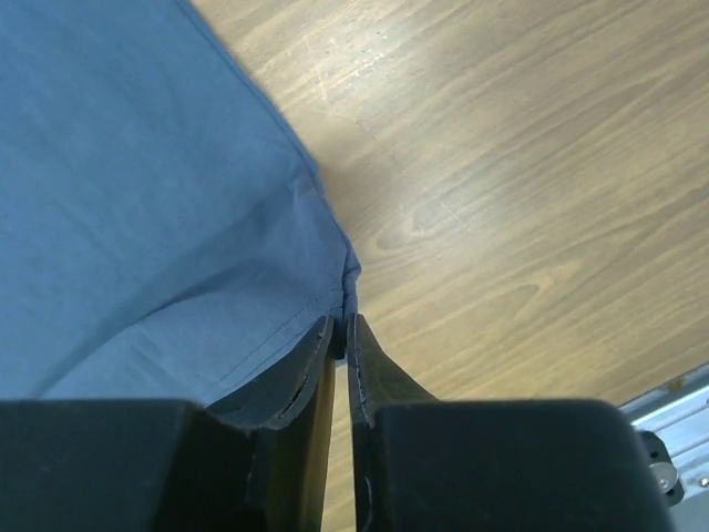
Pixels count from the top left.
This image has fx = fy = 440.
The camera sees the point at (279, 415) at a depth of 2.7 inches.
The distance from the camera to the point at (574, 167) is 10.0 inches.
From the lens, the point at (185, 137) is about 9.2 inches away.
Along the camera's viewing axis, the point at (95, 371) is 10.8 inches out.
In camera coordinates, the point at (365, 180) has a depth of 9.8 inches.
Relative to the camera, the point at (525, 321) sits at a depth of 11.2 inches.
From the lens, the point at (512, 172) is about 9.9 inches away.
